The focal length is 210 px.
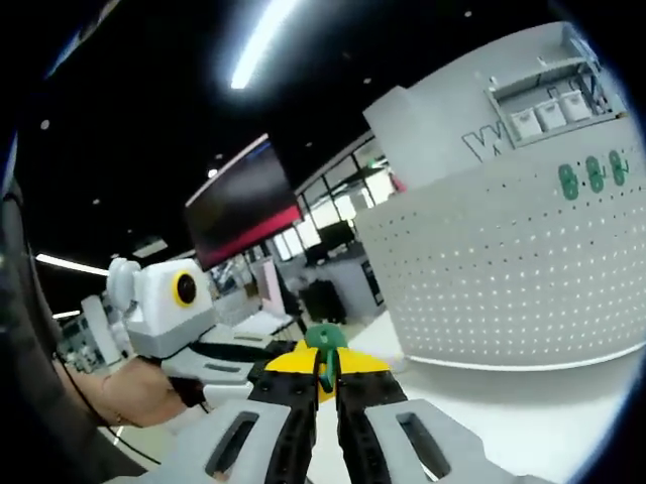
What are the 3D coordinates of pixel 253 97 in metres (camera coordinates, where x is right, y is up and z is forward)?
(-0.772, 1.608, 1.739)

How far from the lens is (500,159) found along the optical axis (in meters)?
0.19

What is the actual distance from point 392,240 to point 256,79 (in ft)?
7.00

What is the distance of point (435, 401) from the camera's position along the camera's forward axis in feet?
0.94

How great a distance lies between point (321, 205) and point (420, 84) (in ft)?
11.79

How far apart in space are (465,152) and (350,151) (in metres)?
2.41

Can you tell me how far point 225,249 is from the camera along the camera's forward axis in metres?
0.80

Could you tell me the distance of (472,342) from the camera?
303mm

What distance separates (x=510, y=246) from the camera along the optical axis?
21.5cm

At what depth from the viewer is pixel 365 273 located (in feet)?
8.47

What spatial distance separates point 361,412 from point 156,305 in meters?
0.13

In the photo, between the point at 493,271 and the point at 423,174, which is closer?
the point at 493,271

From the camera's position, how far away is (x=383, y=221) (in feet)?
1.25

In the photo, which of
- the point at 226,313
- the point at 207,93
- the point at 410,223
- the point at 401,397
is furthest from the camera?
the point at 226,313

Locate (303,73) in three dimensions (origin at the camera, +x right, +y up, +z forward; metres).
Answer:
(-0.246, 1.834, 1.650)

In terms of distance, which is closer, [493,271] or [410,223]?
[493,271]

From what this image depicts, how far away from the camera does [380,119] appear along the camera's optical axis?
2545mm
